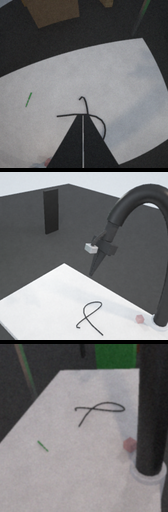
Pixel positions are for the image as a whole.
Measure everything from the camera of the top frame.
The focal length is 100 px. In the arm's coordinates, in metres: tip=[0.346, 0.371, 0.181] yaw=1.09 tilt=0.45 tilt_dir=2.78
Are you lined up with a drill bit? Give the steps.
Drill bit: at (29, 99)
Going straight down, the gripper lands at: (86, 113)
Offset right in the picture ≈ -0.247 m
Offset up in the picture ≈ 0.049 m
Picture right, in the arm's axes = (cos(yaw), sin(yaw)) = (cos(1.09), sin(1.09)) = (0.462, 0.887)
Picture up, in the arm's axes = (-sin(yaw), cos(yaw)) = (-0.887, 0.462)
Move = offset right × picture right + offset up × picture up = -0.247 × (0.462, 0.887) + 0.049 × (-0.887, 0.462) = (-0.158, -0.196) m
Target = tip + move = (0.346, 0.371) + (-0.158, -0.196) = (0.188, 0.175) m
Distance to move = √((-0.158)² + (-0.196)²) = 0.252 m
Lined up (within 0.02 m)? 0.252 ≥ 0.02, so no
